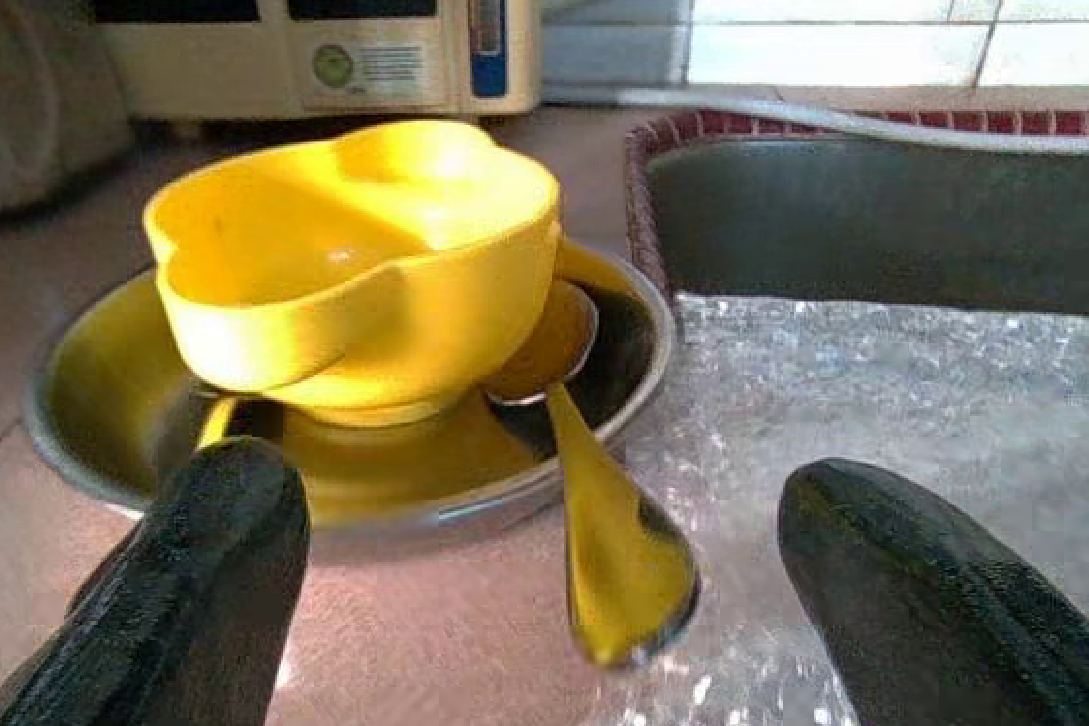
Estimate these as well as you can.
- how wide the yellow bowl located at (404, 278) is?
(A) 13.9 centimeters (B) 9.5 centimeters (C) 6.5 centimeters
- B
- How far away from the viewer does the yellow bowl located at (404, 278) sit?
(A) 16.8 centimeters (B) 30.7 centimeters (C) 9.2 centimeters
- A
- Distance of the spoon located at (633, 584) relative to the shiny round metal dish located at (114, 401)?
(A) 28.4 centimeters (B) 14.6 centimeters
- B
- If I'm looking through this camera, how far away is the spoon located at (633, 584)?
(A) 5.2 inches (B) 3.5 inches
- A
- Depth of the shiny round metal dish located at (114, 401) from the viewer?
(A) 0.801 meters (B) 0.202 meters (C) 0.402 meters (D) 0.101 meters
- B
